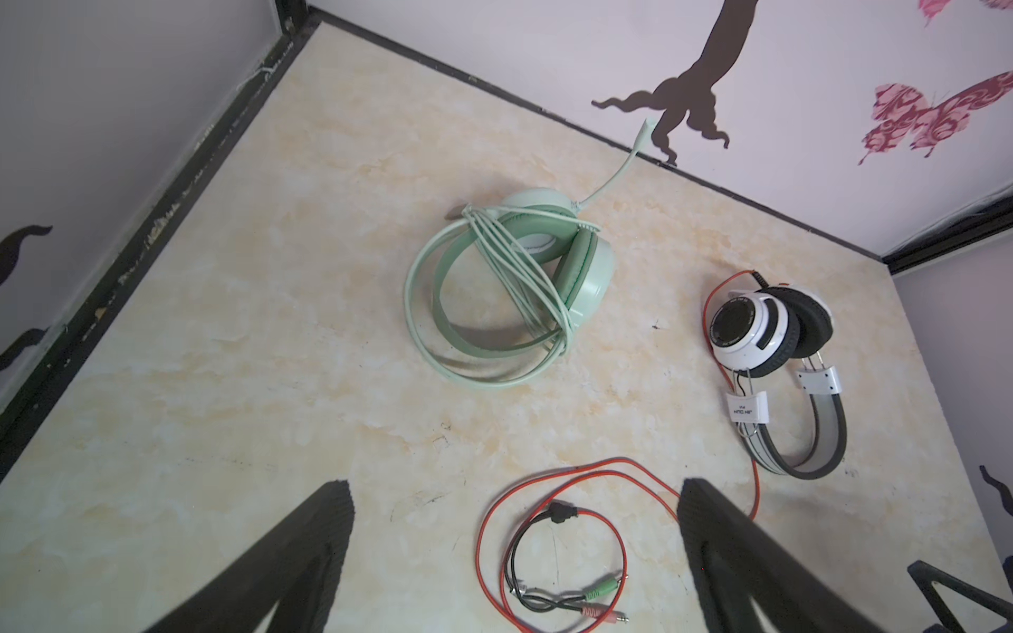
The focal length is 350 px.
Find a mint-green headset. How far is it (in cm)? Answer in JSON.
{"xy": [529, 231], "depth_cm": 36.4}
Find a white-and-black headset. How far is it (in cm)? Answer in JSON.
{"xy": [772, 324], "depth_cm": 40.8}
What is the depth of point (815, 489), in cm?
45.1
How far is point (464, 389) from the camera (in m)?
0.362
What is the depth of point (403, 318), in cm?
37.0
